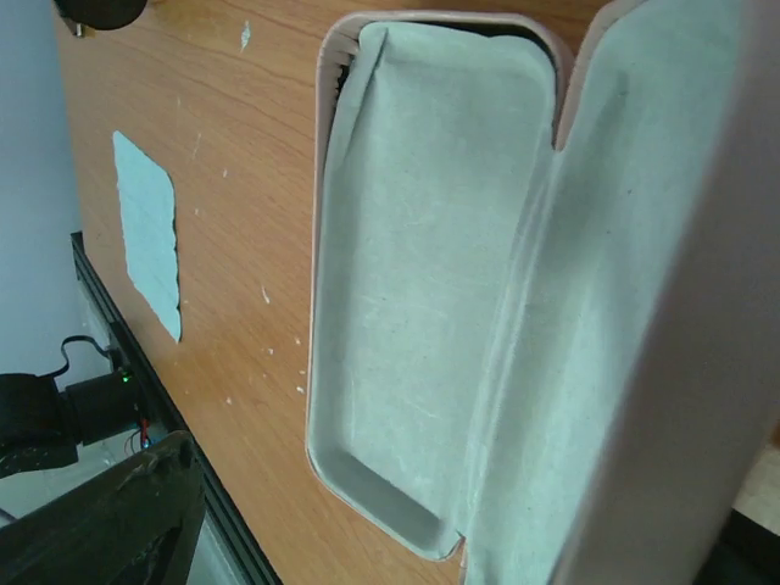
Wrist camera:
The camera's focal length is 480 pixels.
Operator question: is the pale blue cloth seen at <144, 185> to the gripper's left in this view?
Yep.

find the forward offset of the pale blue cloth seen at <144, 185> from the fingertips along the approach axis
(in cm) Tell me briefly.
The pale blue cloth seen at <144, 185>: 29.3 centimetres.

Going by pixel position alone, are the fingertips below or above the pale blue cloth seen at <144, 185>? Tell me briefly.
The fingertips appear below the pale blue cloth seen at <144, 185> in the photo.

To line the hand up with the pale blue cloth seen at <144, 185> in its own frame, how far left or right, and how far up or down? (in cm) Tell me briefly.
Shift 19.7 centimetres left and 2.6 centimetres down.

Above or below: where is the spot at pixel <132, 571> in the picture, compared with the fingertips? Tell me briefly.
In the picture, the spot at pixel <132, 571> is below the fingertips.

